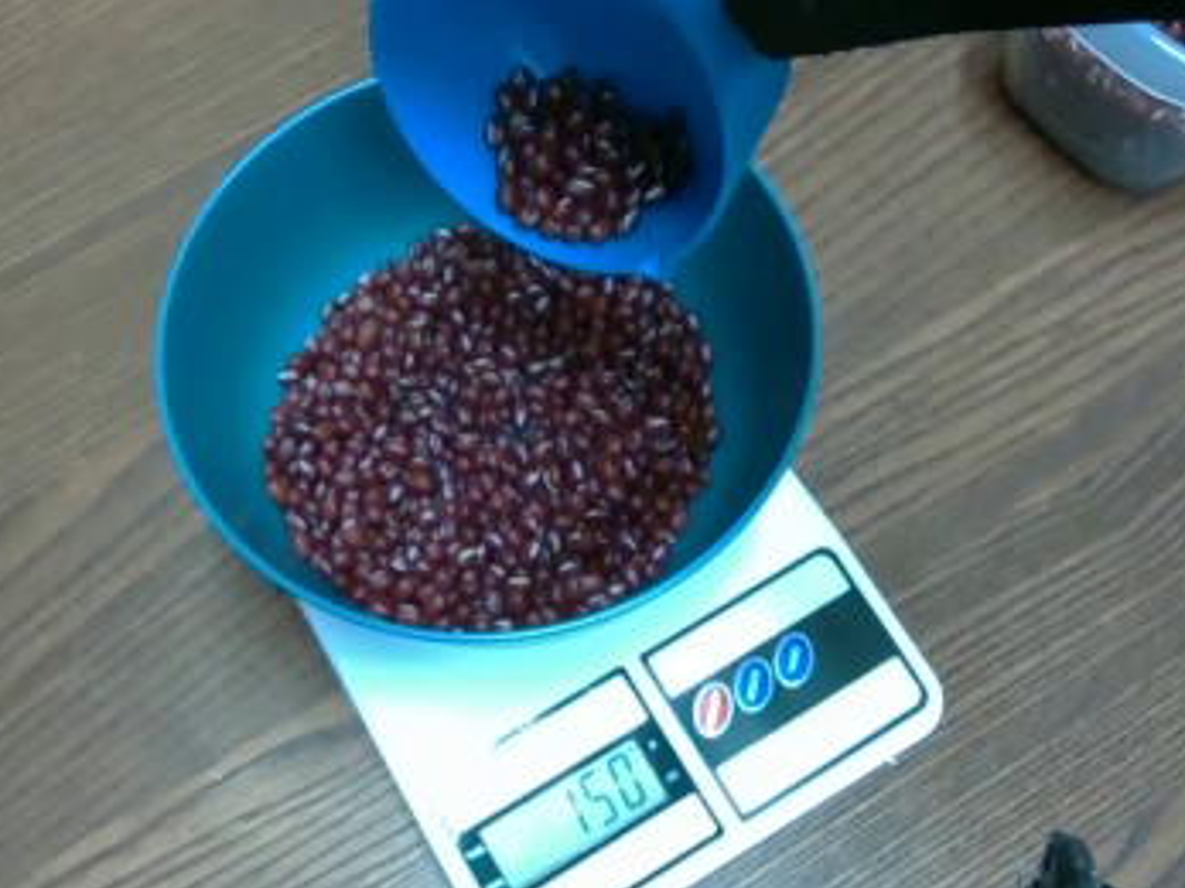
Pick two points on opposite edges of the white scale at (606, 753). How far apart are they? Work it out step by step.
Actual size ≈ 15.1 cm
Edges: (411, 801), (850, 550)
Size in the image = sqrt((850 - 411)^2 + (801 - 550)^2) = 506 px
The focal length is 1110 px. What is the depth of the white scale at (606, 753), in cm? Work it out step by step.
Depth = focal length * actual size / size in the image = 1110 * 15.1 / 506 = 33.1 cm
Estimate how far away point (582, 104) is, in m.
0.23
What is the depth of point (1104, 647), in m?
0.34
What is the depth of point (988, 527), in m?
0.36
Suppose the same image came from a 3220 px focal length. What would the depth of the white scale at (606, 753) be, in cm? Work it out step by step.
Depth = focal length * actual size / size in the image = 3220 * 15.1 / 506 = 96.1 cm
